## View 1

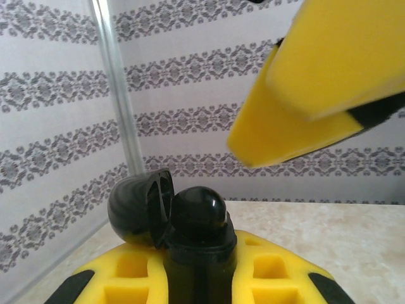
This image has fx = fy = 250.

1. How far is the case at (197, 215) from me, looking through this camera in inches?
2.7 inches
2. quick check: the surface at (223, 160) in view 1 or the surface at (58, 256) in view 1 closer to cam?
The surface at (58, 256) in view 1
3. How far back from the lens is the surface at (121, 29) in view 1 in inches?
26.3 inches
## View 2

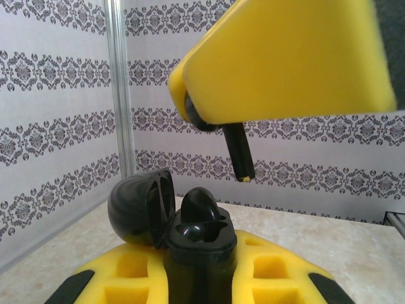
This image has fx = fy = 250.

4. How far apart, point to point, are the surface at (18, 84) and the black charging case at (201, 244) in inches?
21.8 inches
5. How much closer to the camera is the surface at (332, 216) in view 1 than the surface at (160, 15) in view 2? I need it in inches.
5.6 inches
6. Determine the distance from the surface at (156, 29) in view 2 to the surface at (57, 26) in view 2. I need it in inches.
9.4 inches
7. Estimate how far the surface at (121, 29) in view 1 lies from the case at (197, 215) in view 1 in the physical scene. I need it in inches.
28.6 inches
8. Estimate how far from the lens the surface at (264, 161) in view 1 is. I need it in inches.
3.8 inches
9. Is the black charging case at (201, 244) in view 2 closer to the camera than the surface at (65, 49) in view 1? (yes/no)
Yes
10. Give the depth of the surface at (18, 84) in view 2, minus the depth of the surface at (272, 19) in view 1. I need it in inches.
-3.0 inches
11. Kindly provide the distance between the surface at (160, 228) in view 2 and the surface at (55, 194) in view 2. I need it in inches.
23.4 inches
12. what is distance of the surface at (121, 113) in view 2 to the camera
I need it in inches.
29.4 inches
